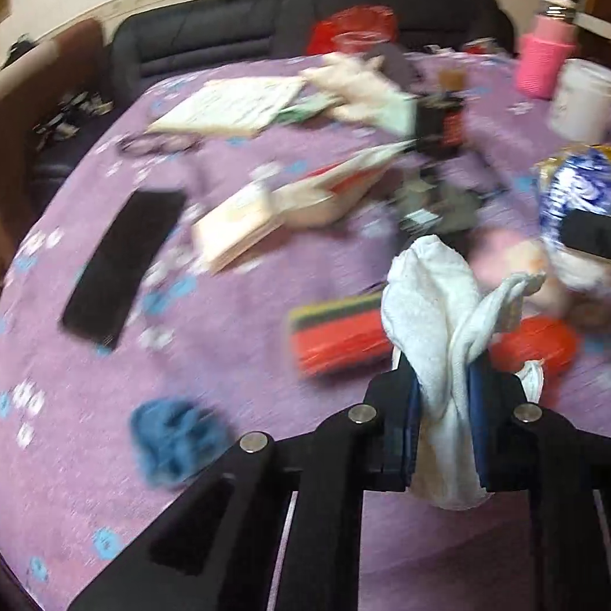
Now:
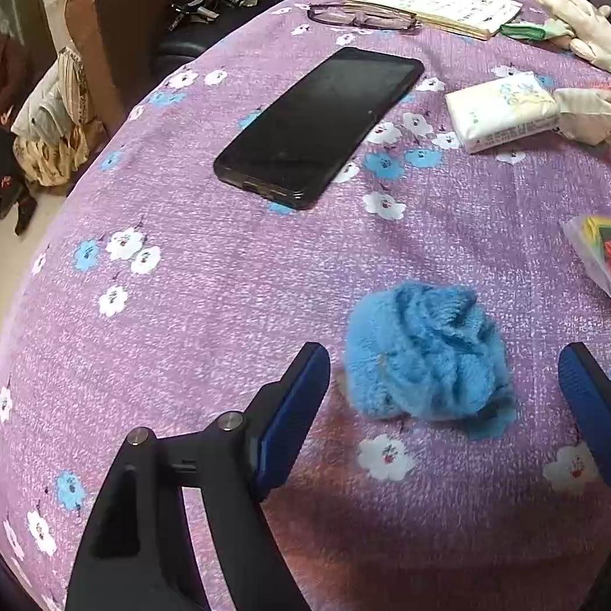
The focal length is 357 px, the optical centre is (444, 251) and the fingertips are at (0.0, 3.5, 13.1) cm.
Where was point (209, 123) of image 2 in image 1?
[55, 282]
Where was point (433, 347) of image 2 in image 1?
[158, 442]
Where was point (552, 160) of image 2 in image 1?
[285, 255]
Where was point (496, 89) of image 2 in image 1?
[231, 205]
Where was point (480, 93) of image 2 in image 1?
[221, 212]
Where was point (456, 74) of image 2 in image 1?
[217, 191]
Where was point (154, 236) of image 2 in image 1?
[37, 384]
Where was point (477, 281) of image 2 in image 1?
[213, 384]
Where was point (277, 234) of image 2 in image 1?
[101, 372]
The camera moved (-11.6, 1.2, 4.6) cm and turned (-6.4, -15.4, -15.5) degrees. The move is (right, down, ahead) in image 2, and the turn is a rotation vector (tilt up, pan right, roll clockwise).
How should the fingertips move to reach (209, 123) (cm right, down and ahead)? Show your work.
Same point in image 1: (55, 282)
Lens distortion: too large to triangulate
Depth: about 20.2 cm
Right of the camera: about -16.8 cm
Down from the camera: about -9.1 cm
Offset = (right, down, depth) - fingertips = (-16.8, -9.1, 20.2) - (0.0, 3.5, 13.1) = (-16.8, -12.6, 7.1) cm
Between the fingers? no
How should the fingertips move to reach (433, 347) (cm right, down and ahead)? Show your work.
Same point in image 1: (158, 442)
Lens distortion: too large to triangulate
Depth: about 10.5 cm
Right of the camera = (x - centre x) * depth / focal length = (433 - 444) * 10.5 / 357 = -0.3 cm
Down from the camera = (y - centre y) * depth / focal length = (347 - 251) * 10.5 / 357 = 2.8 cm
Offset = (right, down, depth) - fingertips = (-0.3, 2.8, 10.5) - (0.0, 3.5, 13.1) = (-0.3, -0.7, -2.6) cm
Between the fingers? maybe
